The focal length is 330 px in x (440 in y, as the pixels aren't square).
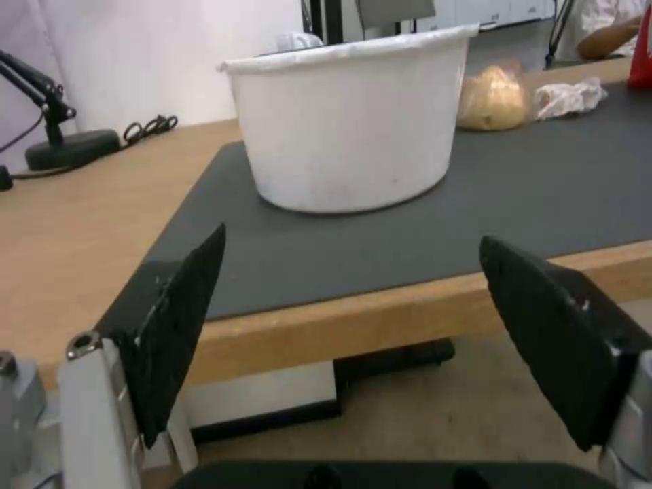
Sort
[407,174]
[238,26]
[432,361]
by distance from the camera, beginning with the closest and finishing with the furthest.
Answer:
1. [407,174]
2. [238,26]
3. [432,361]

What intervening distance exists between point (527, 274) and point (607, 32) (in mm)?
2259

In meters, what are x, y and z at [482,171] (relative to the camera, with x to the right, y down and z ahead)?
(0.144, -0.050, 0.300)

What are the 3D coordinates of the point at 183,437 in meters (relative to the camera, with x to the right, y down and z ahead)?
(-0.427, 0.437, 0.997)

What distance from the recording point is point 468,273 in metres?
0.184

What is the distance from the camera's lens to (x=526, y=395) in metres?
1.070

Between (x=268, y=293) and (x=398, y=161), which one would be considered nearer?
(x=268, y=293)

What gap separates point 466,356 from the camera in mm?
1238

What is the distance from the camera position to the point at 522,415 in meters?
1.015

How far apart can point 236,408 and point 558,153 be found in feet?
3.394

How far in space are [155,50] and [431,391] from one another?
1102 mm

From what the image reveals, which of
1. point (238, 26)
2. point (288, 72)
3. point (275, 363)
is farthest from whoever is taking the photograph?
point (238, 26)

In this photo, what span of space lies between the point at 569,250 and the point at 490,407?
1022 millimetres

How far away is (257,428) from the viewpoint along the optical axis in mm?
1091

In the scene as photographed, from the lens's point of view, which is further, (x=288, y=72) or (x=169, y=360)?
(x=288, y=72)

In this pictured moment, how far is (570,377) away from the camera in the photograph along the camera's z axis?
8.0 centimetres

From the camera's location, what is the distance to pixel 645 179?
24.5 cm

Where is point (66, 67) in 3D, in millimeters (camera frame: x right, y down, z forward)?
(-590, -306, 755)

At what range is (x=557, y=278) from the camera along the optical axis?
8.7cm

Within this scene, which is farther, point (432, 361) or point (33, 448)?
point (432, 361)

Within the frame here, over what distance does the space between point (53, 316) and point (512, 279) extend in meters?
0.245

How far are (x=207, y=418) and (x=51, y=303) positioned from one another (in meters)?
0.976

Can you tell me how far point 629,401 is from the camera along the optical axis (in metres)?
0.068
